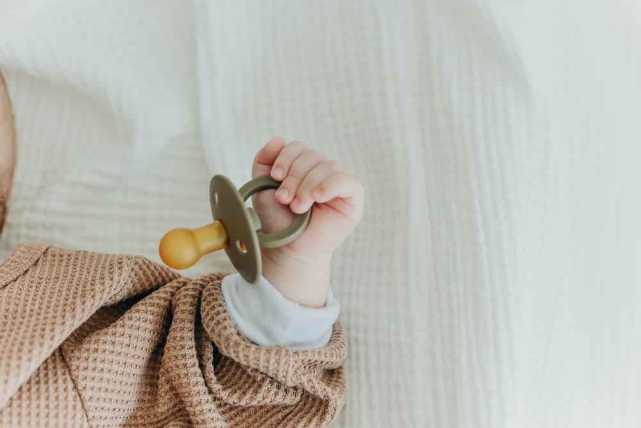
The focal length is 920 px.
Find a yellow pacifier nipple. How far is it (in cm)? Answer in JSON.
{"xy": [191, 244], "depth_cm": 32.6}
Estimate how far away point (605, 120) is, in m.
0.431
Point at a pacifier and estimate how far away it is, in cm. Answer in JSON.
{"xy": [230, 230], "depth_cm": 33.3}
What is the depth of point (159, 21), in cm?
48.0
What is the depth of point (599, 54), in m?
0.440
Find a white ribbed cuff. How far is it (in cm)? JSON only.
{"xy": [277, 314], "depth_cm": 37.7}
